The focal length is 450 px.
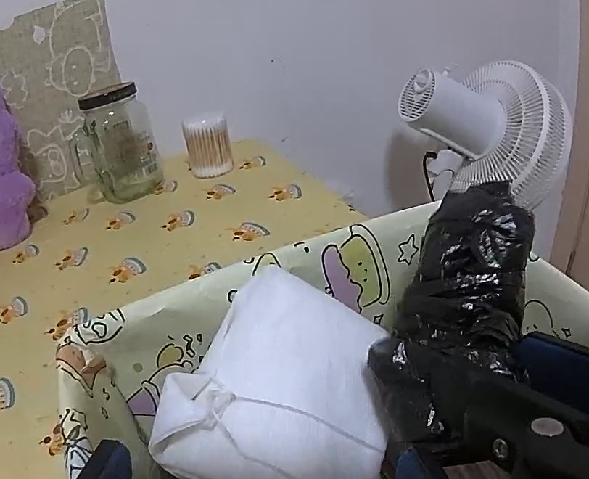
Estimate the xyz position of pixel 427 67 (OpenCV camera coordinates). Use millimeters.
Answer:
(251, -334, 780)

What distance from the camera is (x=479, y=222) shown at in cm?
15.0

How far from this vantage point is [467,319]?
0.433ft

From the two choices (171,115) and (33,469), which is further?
(171,115)

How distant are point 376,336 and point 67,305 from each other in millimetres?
289

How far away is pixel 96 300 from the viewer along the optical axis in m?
0.345

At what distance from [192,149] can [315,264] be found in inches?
15.76

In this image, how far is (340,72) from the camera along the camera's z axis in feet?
2.340

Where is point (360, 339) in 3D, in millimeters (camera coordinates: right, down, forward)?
(24, 35, 157)

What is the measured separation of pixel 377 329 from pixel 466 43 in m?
0.828

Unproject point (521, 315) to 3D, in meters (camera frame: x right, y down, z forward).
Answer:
(0.080, 0.023, 0.141)

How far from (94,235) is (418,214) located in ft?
1.202

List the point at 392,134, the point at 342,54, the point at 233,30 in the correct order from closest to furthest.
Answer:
the point at 233,30 < the point at 342,54 < the point at 392,134

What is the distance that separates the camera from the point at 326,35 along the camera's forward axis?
67.5 centimetres

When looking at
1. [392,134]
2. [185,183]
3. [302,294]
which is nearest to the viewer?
[302,294]

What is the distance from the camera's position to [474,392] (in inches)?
3.86

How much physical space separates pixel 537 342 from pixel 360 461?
6.7 centimetres

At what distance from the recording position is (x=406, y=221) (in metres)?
0.210

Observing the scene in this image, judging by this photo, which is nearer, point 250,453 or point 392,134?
point 250,453

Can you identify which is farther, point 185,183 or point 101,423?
point 185,183

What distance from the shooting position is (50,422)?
0.765 ft

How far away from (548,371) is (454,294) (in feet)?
0.133

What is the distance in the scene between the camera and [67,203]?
0.554 m
